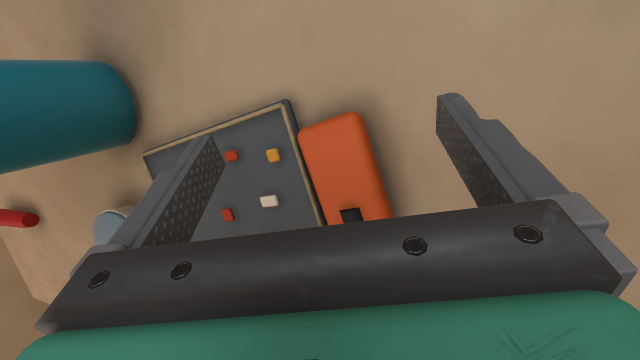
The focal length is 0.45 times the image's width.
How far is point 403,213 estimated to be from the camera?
0.235 m

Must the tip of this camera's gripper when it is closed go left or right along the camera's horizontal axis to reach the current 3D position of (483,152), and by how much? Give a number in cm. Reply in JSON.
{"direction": "right", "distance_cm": 5.3}

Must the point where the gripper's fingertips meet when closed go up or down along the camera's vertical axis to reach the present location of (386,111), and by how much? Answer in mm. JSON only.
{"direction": "up", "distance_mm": 26}

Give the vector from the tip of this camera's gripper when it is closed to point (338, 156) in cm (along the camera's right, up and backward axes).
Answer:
(1.3, -0.6, -7.1)

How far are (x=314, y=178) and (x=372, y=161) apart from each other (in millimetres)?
49

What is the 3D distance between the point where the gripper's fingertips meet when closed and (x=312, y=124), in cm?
9.8

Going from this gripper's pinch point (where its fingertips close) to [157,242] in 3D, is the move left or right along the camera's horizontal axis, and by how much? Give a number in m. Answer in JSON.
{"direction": "left", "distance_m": 0.057}

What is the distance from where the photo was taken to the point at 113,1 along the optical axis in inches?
11.92

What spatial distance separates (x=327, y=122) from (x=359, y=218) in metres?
0.076

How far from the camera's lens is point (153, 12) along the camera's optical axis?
28.4 cm

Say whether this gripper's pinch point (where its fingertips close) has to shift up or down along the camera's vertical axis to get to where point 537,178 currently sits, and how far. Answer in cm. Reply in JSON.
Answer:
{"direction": "down", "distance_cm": 2.3}

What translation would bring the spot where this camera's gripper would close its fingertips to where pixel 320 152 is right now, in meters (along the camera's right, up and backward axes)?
(-0.001, -0.003, -0.077)

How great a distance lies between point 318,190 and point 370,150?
0.054 metres

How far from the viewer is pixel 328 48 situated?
0.719 feet

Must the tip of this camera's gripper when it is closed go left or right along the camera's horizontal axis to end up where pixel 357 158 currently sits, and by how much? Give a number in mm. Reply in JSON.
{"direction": "right", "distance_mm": 26}

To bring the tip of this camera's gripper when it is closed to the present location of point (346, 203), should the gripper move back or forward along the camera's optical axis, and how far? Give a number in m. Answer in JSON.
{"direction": "forward", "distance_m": 0.081}

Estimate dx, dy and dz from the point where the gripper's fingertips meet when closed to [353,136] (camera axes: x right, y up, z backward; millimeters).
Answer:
(23, 7, -61)

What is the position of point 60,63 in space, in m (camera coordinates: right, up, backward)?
(-0.256, 0.115, -0.294)

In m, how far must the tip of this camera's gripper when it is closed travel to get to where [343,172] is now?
0.078

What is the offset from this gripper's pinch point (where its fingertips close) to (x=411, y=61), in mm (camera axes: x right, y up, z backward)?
(59, 55, -46)
